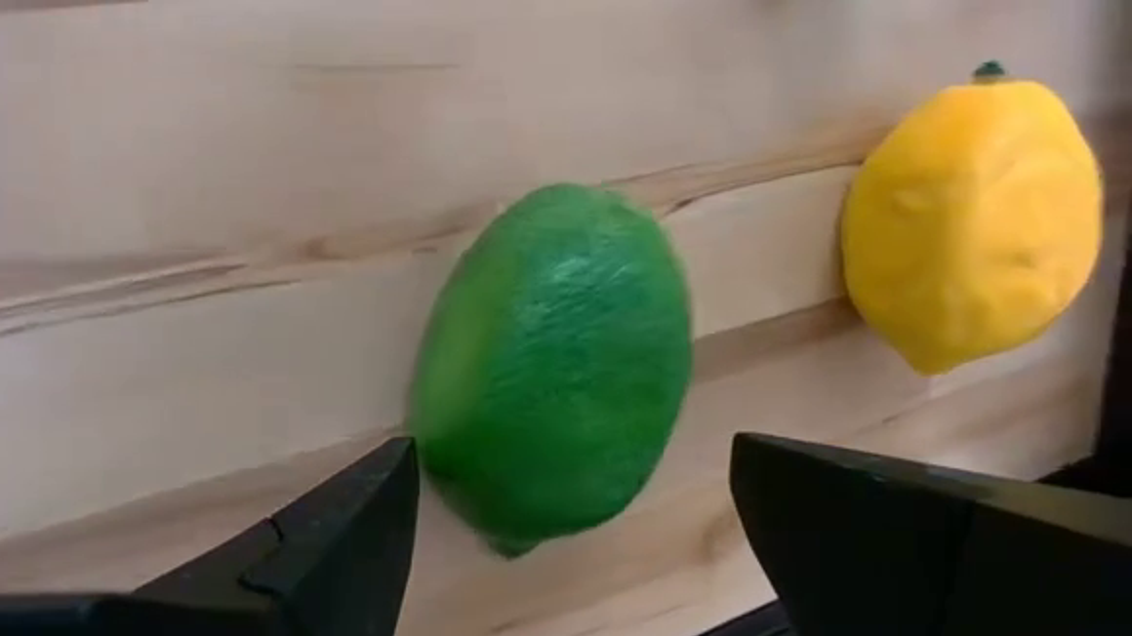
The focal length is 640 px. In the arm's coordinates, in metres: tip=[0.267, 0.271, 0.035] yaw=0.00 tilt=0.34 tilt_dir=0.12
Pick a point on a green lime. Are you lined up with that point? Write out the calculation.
Green lime: pixel (557, 361)
Where the gripper would land: (575, 454)
Gap right in the image ≈ -0.003 m
Gap up in the image ≈ 0.017 m
Image right, in the arm's axes = (cos(yaw), sin(yaw)) = (cos(0.00), sin(0.00)) = (1.000, 0.000)
Image up, in the arm's axes = (-sin(yaw), cos(yaw)) = (0.000, 1.000)
Move = gap right × image right + gap up × image up = -0.003 × (1.000, 0.000) + 0.017 × (0.000, 1.000) = (-0.003, 0.017) m
Target = tip + move = (0.267, 0.271) + (-0.003, 0.017) = (0.264, 0.288) m
Length of the move = √((-0.003)² + 0.017²) = 0.017 m
Lined up (within 0.02 m)? 0.017 < 0.02, so yes
